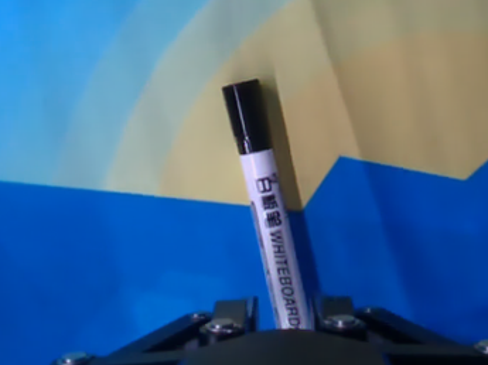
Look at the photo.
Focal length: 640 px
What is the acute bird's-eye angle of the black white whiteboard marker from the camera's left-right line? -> 77 deg
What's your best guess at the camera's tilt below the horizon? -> 84 deg
